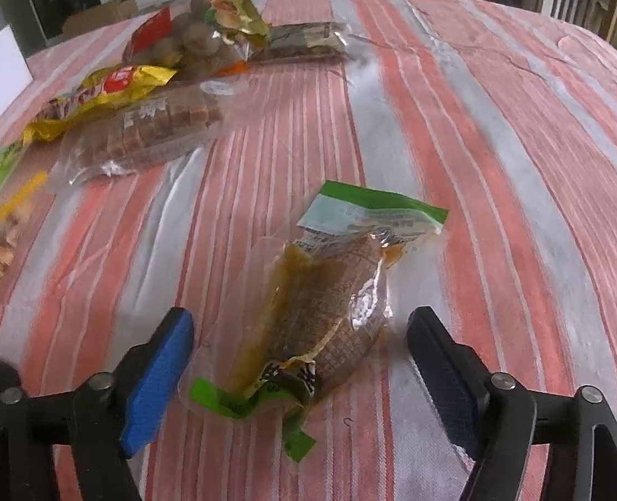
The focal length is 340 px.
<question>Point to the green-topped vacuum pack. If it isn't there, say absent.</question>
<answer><328, 299></answer>
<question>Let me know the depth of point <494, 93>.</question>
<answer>I'd say 21.2 cm.</answer>
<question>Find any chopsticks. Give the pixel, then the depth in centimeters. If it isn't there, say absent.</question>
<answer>absent</answer>
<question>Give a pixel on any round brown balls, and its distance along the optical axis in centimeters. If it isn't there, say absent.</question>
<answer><191, 41>, 20.0 cm</answer>
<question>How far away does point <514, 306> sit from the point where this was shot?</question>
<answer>I'd estimate 12.4 cm.</answer>
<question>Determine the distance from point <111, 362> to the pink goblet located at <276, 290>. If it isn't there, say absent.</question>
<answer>absent</answer>
